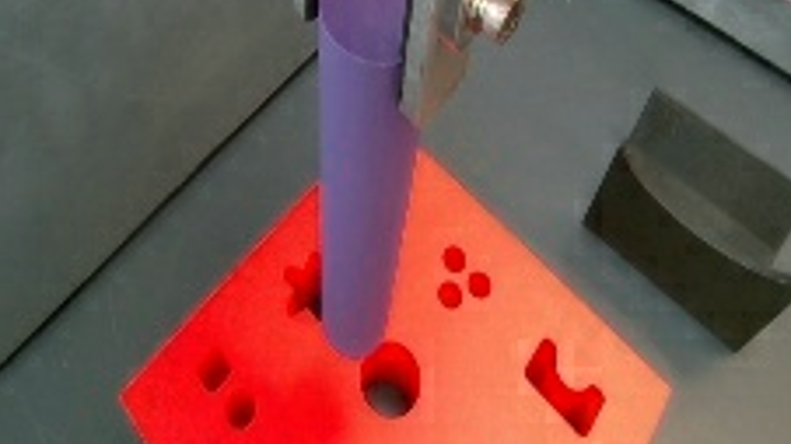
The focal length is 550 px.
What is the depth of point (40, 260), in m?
0.385
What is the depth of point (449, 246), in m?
0.367
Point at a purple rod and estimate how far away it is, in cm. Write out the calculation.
Location: (369, 187)
Endpoints: (320, 155), (414, 155)
Size in the image = 414 - 320 = 94 px
True size ~ 3.0 cm
Depth = focal length * true size / size in the image = 550 * 3.0 / 94 = 17.6 cm
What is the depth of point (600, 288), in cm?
40.7
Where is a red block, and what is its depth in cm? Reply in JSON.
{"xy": [505, 424], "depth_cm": 31.2}
